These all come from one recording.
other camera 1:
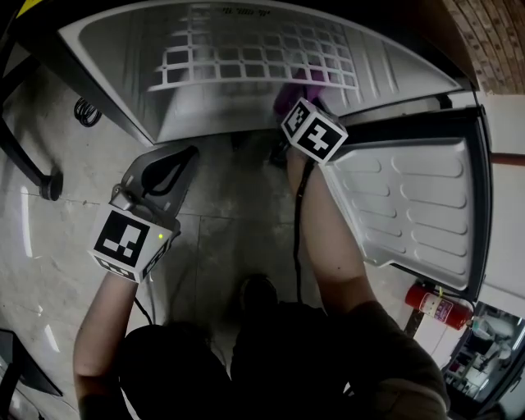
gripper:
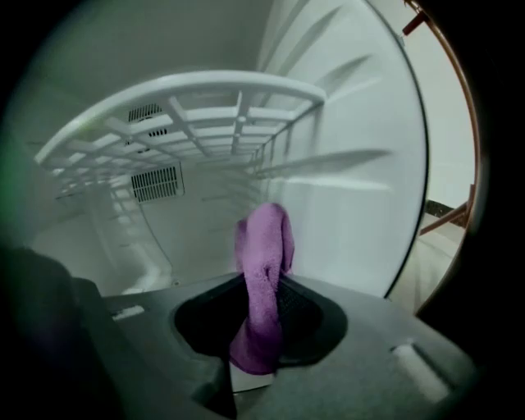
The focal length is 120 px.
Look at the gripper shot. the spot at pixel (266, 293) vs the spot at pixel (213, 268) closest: The spot at pixel (266, 293)
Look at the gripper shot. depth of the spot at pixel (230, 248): 21.6 cm
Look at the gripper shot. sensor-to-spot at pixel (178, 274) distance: 20.1 cm
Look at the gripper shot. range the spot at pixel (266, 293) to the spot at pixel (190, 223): 16.7 cm
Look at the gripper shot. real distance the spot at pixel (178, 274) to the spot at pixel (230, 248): 12.3 cm
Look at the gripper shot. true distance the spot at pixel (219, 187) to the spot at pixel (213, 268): 15.3 cm
